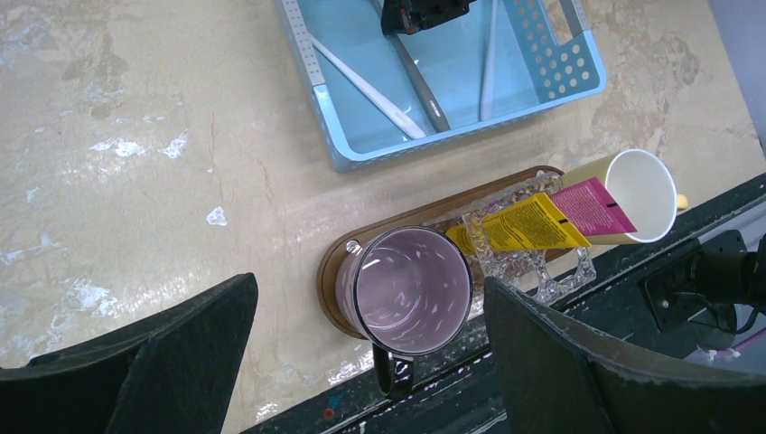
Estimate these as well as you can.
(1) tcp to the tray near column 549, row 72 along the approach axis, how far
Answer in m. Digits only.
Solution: 0.337
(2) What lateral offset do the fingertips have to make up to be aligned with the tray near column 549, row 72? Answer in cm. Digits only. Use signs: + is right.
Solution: 19.1
